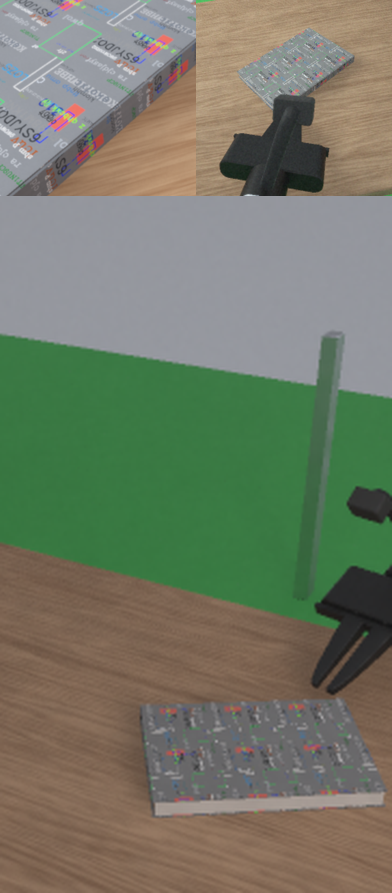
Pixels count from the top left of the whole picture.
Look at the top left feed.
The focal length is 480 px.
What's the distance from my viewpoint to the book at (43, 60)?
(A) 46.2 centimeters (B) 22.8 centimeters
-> B
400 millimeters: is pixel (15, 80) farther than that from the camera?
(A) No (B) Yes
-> A
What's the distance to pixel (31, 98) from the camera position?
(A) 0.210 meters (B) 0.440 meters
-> A
